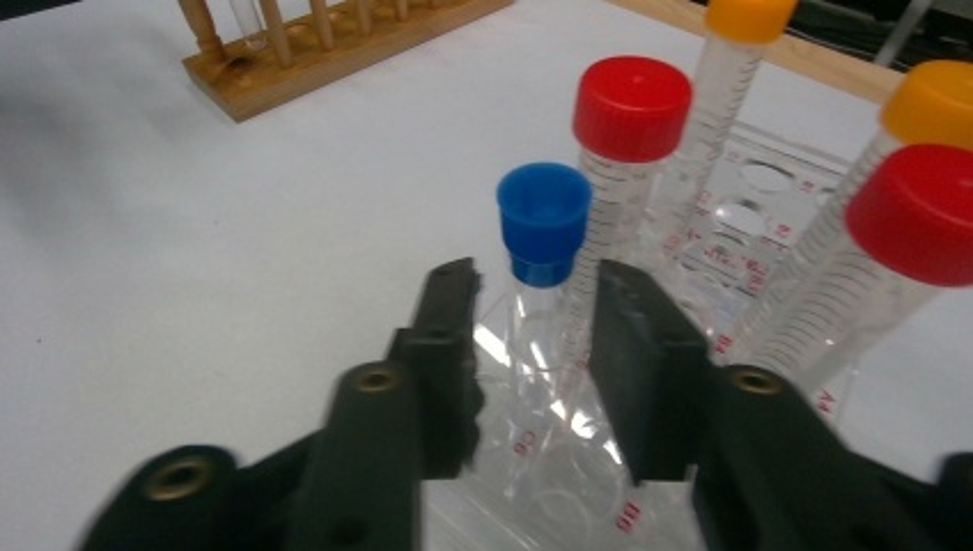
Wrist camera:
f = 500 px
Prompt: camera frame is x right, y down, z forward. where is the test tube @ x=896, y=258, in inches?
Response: (2.4, -0.1, 2.9)

